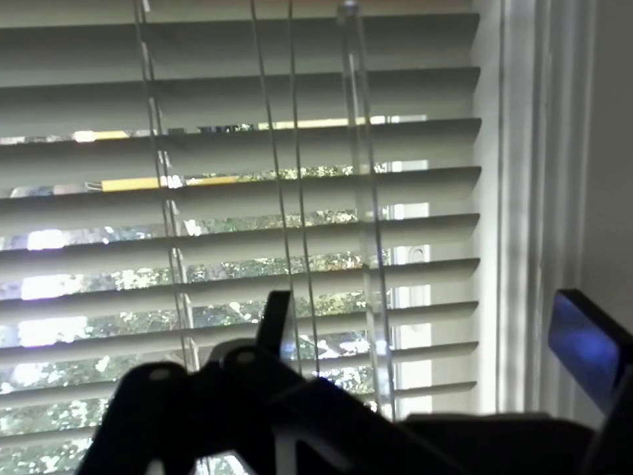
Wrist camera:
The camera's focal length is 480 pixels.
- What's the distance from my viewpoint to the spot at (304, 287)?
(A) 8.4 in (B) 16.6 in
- (A)
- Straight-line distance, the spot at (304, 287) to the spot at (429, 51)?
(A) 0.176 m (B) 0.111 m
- (B)
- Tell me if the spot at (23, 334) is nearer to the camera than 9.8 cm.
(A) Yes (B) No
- (B)
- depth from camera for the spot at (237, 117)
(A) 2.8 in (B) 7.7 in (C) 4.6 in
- (B)
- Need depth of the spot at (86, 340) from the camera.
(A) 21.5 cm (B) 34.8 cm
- (A)
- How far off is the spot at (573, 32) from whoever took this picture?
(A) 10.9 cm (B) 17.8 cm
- (B)
